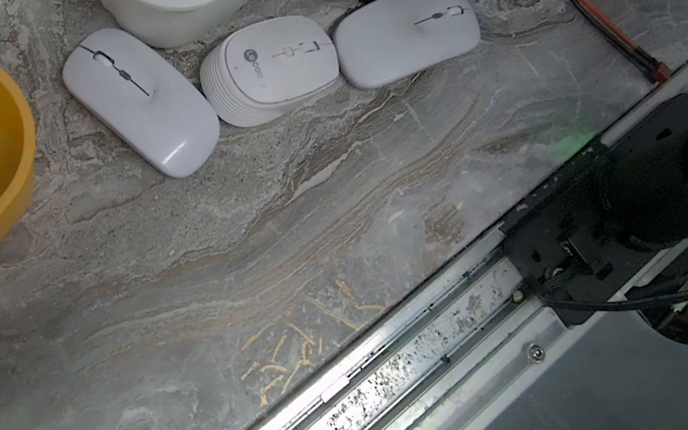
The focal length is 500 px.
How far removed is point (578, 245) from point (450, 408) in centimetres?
13.8

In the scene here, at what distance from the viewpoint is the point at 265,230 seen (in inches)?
13.26

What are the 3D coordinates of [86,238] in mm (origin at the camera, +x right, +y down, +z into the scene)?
(-162, 13, 288)

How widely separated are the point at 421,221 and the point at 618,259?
0.14m

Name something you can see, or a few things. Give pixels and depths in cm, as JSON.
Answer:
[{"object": "long white mouse", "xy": [138, 101], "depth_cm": 30.0}, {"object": "ribbed white mouse", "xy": [271, 70], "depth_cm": 33.4}, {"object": "end white mouse", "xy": [406, 31], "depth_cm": 40.0}]

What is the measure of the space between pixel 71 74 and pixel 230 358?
0.20 metres

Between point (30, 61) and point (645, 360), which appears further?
point (645, 360)

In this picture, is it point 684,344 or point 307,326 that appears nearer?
point 307,326

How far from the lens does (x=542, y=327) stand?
0.40 metres

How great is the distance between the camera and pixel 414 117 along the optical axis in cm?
40.3

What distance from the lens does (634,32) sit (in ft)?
1.65

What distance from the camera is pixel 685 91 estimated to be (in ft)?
1.65

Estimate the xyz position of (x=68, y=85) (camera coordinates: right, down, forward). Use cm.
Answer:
(-17.6, -8.1, 29.4)

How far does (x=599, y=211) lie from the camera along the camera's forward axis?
1.386ft

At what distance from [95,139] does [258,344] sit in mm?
167

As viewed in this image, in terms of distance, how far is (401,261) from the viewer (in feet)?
1.22

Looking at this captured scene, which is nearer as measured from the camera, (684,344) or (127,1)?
(127,1)

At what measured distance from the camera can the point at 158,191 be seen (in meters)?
0.32
